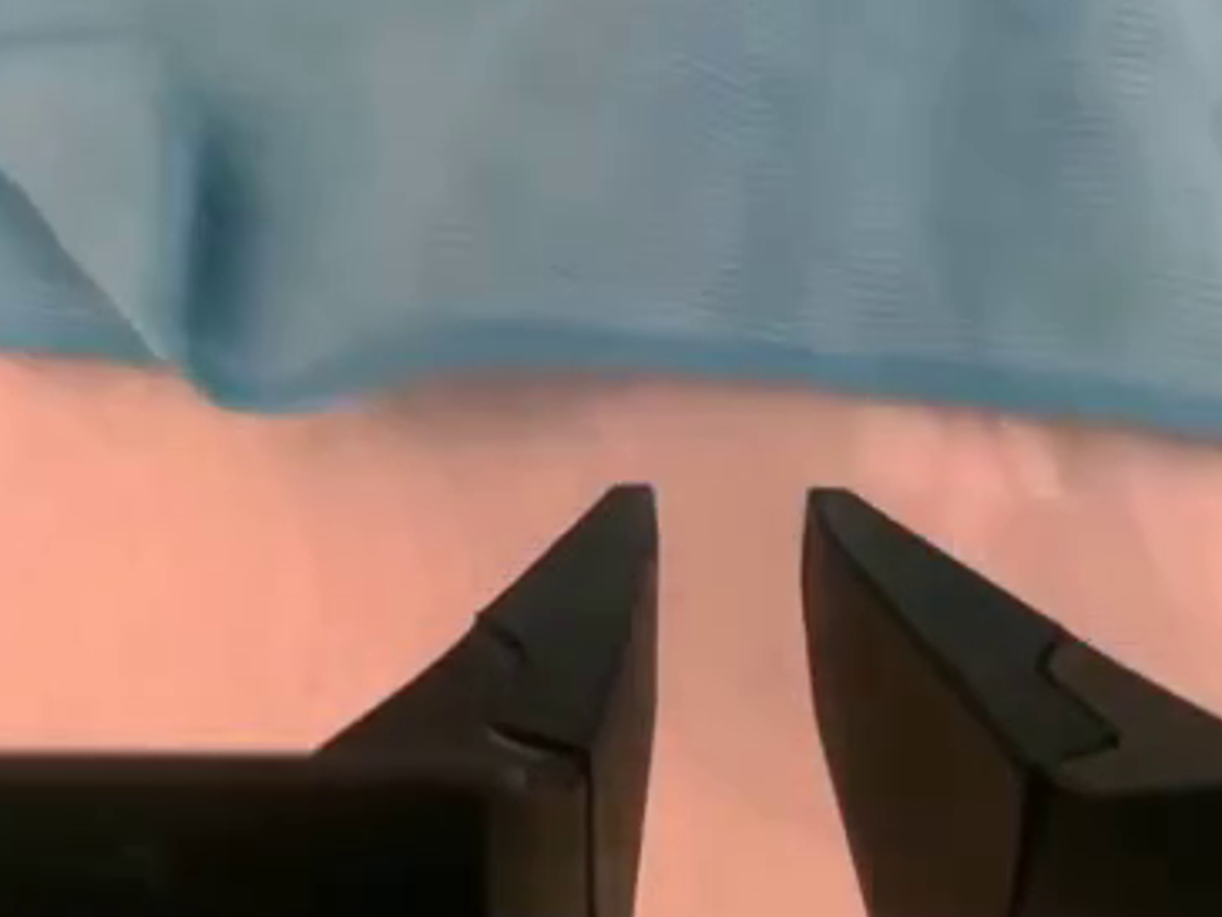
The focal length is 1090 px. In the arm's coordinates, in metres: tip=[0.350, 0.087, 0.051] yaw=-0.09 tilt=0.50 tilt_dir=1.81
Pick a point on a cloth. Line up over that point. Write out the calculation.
Cloth: pixel (1039, 68)
Spot straight below the gripper: (768, 503)
Offset right in the image ~ 0.042 m
Offset up in the image ~ 0.066 m
Image right, in the arm's axes = (cos(yaw), sin(yaw)) = (cos(-0.09), sin(-0.09)) = (0.996, -0.090)
Image up, in the arm's axes = (-sin(yaw), cos(yaw)) = (0.090, 0.996)
Move = offset right * image right + offset up * image up = 0.042 * (0.996, -0.090) + 0.066 * (0.090, 0.996) = (0.048, 0.062) m
Goal = tip + move = (0.350, 0.087) + (0.048, 0.062) = (0.398, 0.149) m
Distance to move = sqrt(0.048**2 + 0.062**2) = 0.078 m
Already lined up (within 0.02 m)? 0.078 >= 0.02, so no
